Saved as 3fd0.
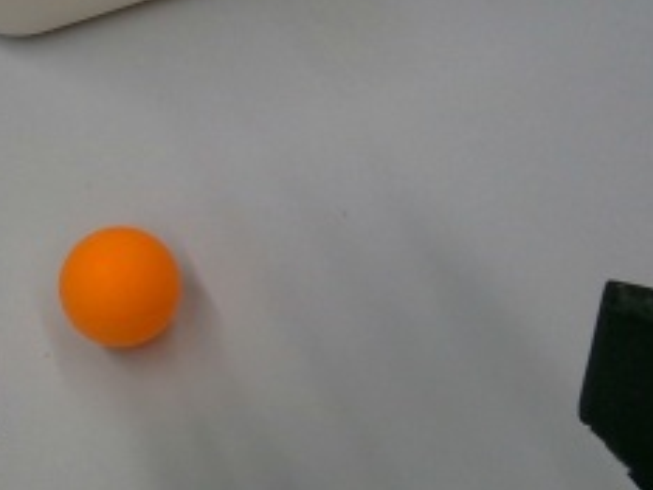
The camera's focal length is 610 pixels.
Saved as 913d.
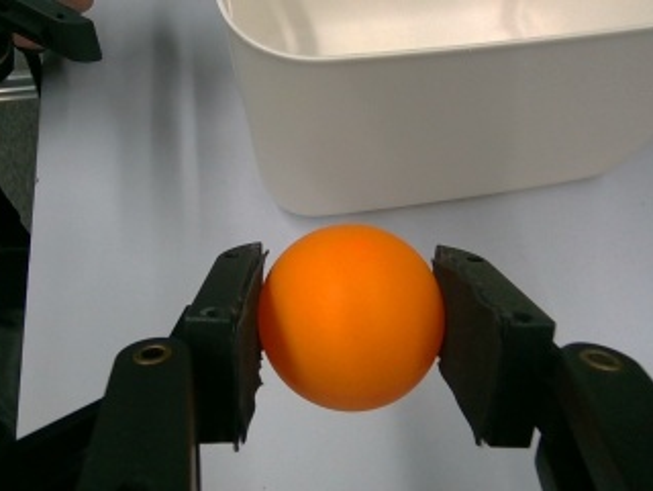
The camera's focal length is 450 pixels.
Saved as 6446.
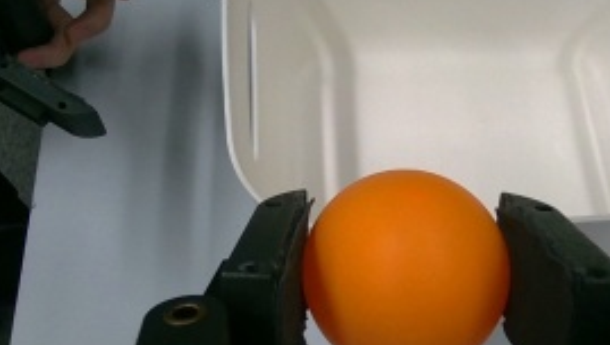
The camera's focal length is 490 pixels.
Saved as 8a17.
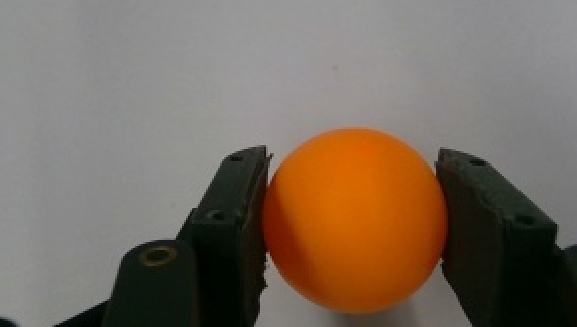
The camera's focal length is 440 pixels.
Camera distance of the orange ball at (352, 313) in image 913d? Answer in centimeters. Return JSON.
{"result_cm": 7}
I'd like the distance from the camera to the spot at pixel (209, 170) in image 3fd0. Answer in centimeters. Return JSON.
{"result_cm": 25}
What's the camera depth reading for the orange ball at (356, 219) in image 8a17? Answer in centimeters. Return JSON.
{"result_cm": 7}
